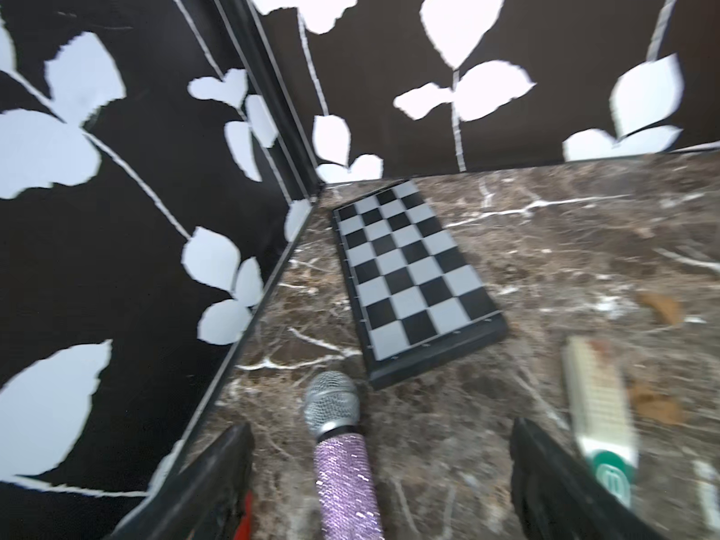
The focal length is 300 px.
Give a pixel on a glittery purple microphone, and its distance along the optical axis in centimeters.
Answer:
[342,458], 23.3 centimeters

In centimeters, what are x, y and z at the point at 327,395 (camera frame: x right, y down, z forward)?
(-2.7, 9.9, 26.2)

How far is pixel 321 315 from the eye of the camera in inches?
15.06

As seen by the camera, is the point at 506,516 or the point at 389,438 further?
the point at 389,438

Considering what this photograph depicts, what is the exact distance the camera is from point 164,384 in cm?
35.8

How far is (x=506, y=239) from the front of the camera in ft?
1.228

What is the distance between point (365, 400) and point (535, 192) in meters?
0.349

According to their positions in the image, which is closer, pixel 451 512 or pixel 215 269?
pixel 451 512

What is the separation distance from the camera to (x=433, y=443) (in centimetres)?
25.7

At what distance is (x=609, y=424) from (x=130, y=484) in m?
0.438

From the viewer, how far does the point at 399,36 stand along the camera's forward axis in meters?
0.411

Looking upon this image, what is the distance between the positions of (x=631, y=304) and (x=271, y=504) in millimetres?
370

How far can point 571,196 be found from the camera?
1.277ft

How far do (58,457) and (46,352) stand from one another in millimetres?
87

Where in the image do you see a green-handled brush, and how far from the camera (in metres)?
(600, 407), 0.215 metres

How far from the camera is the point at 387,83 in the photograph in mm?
458

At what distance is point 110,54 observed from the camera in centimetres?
30.7

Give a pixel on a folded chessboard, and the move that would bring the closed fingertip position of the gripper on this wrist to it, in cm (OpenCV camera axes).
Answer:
[409,276], offset (5.2, -4.2, 24.6)

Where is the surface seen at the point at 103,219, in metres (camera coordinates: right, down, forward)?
(-0.246, -0.045, 0.305)

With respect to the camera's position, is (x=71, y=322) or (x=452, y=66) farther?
(x=452, y=66)
